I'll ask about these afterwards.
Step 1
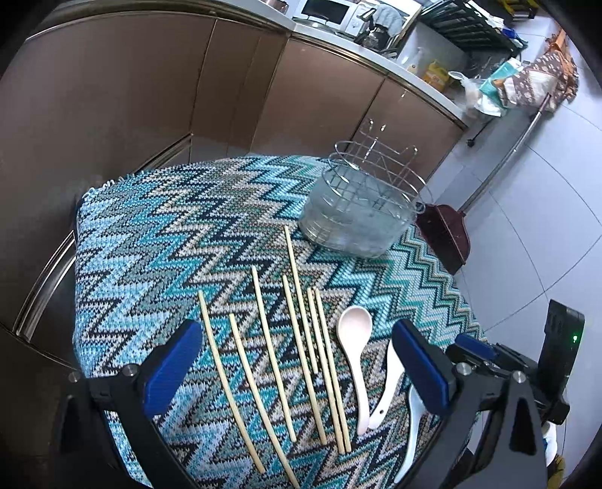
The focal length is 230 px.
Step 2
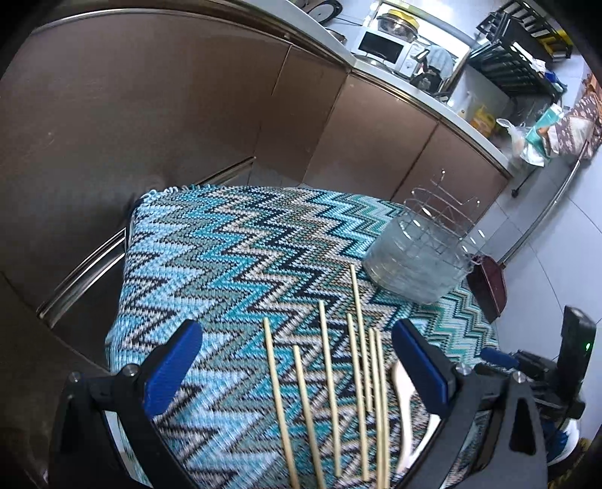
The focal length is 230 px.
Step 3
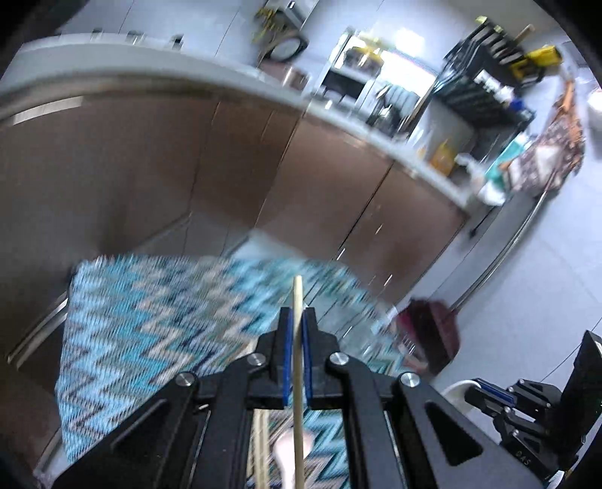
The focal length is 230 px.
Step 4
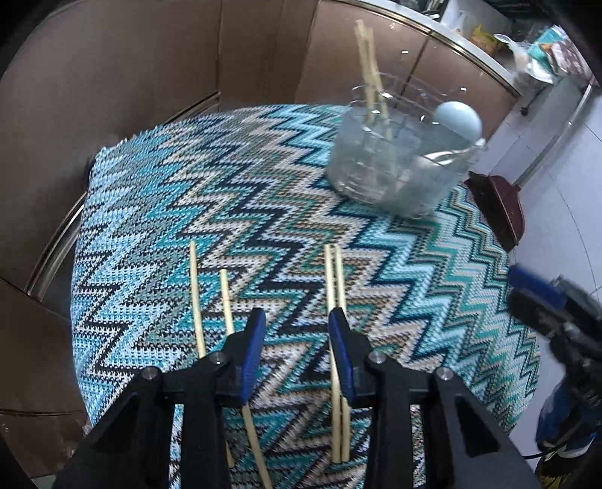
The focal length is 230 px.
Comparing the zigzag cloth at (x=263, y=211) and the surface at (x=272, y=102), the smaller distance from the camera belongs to the zigzag cloth at (x=263, y=211).
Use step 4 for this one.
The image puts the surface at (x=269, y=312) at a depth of 18.1 centimeters.
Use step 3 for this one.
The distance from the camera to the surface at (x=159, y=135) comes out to 30.4 centimeters.
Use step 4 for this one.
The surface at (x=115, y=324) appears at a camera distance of 14.6 centimeters.
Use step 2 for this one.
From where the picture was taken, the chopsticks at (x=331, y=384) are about 19.7 centimeters away.
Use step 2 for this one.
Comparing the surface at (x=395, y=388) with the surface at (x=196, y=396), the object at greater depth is the surface at (x=395, y=388).
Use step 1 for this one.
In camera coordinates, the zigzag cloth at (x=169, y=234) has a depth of 25.1 centimeters.
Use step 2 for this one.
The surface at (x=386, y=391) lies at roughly 20.5 centimeters from the camera.
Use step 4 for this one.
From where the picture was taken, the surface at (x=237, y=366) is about 7.8 centimeters away.
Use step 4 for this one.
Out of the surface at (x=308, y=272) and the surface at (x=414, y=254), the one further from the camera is the surface at (x=414, y=254).
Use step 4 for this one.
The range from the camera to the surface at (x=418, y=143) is 17.1 centimeters.
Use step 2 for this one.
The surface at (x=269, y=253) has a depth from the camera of 28.6 centimeters.
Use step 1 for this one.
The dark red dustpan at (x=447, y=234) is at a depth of 75.5 centimeters.
